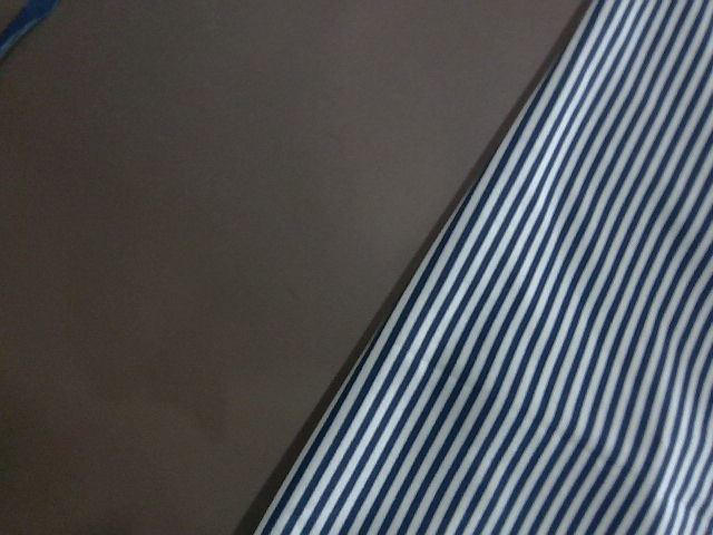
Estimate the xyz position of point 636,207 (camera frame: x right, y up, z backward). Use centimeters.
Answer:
(12.4, 2.8, -23.0)

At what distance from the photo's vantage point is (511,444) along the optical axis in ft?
0.699

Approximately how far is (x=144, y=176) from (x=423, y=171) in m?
0.114

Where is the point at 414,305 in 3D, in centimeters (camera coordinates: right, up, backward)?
(2.4, -1.4, -21.1)

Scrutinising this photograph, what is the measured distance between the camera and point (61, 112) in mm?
209

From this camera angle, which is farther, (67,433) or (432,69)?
(432,69)

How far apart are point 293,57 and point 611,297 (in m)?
0.170

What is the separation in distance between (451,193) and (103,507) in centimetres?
18.5

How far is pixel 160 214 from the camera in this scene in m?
0.208

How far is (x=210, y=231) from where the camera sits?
8.24 inches

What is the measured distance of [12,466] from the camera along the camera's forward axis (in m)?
0.197

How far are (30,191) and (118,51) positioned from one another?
0.067 metres

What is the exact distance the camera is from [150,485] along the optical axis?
0.652 ft

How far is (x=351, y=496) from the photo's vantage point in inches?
8.04

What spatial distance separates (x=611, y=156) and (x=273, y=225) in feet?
0.499

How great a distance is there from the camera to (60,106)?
20.9 centimetres

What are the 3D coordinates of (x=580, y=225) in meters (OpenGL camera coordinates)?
(0.098, 0.020, -0.227)

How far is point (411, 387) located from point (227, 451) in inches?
3.01

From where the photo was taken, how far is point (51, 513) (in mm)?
196

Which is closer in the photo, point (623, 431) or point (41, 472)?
point (41, 472)
